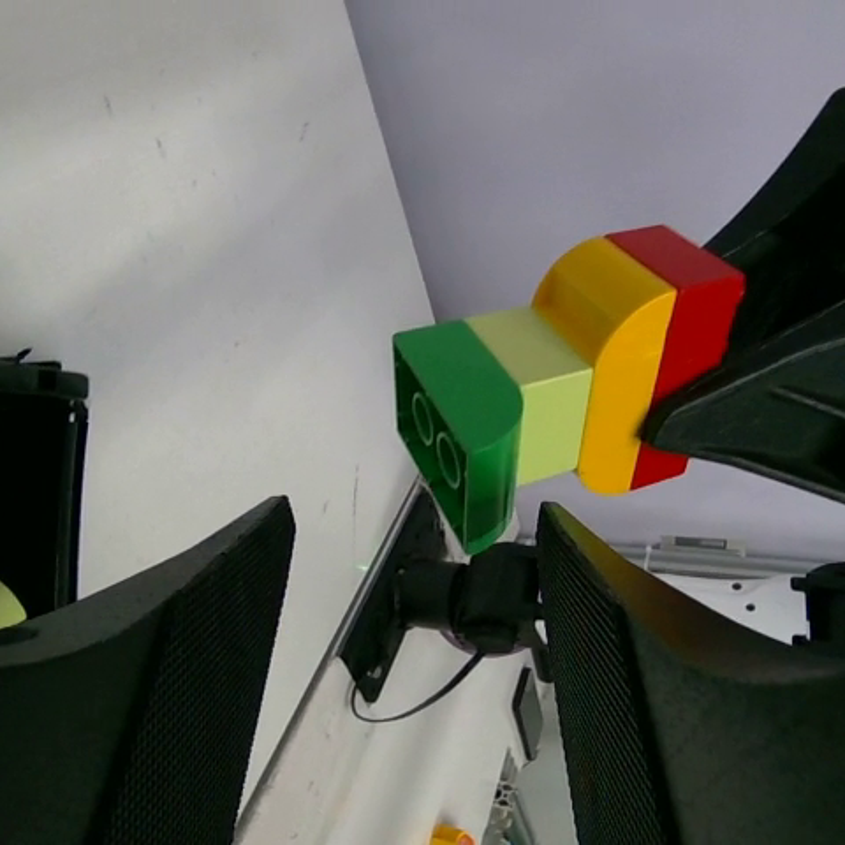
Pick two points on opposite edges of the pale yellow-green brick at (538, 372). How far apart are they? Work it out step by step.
Real size ≈ 4.4 cm
Opposite edges: (518, 308), (569, 471)
Size in pixels = sqrt((569 - 518)^2 + (471 - 308)^2) = 171 px
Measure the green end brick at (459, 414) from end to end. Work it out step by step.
Real size ≈ 5.1 cm
Opposite edges: (414, 330), (511, 508)
Size in pixels = sqrt((511 - 414)^2 + (508 - 330)^2) = 203 px
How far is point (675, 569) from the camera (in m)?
0.85
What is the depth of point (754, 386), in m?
0.17
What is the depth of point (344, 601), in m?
0.57
